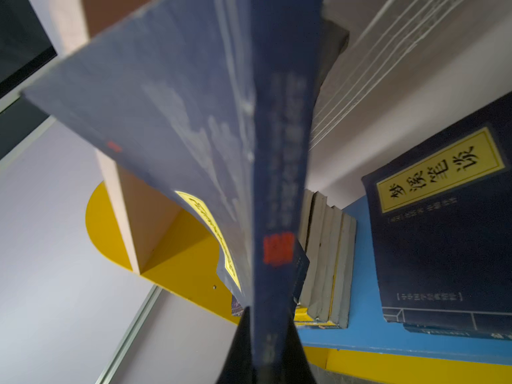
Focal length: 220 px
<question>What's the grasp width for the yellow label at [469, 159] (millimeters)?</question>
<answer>28 mm</answer>
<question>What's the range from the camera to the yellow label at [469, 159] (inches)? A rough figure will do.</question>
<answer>6 in</answer>
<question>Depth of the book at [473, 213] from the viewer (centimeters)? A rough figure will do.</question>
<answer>15 cm</answer>
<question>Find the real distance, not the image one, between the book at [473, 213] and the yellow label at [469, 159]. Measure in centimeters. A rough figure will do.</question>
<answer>4 cm</answer>
